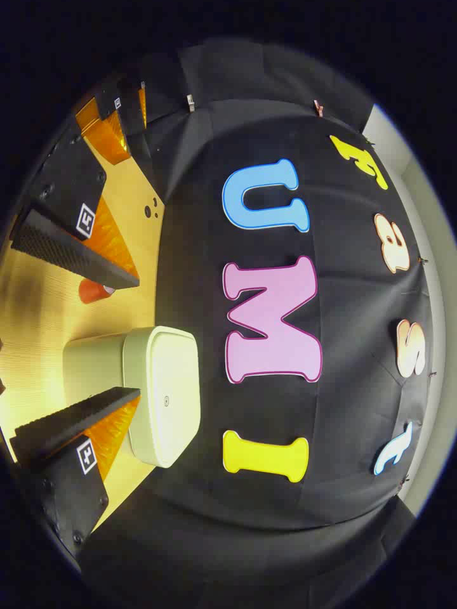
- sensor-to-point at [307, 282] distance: 51 cm.
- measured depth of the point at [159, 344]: 24 cm.
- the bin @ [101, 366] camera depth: 22 cm.
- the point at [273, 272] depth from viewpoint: 54 cm.
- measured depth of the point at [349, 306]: 47 cm.
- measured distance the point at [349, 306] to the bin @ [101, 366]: 63 cm.
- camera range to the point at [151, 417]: 19 cm.
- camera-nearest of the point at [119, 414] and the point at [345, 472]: The point at [119, 414].
